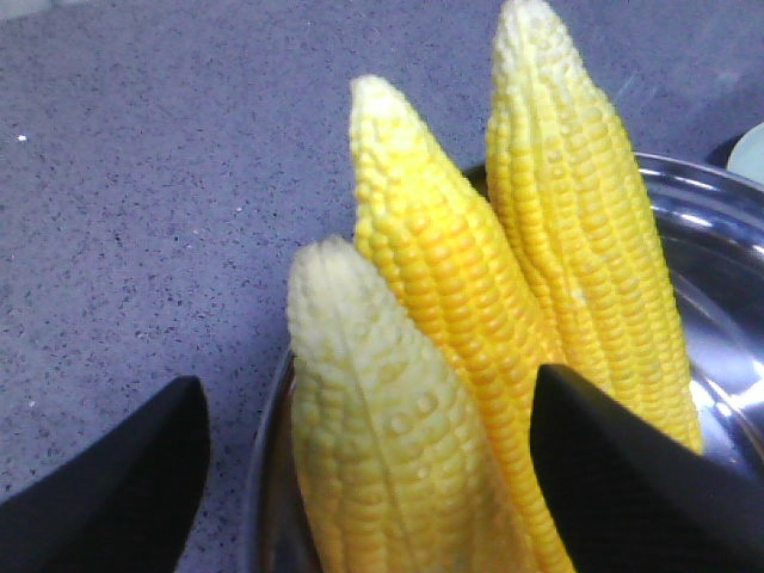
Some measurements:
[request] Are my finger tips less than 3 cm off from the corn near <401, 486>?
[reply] Yes.
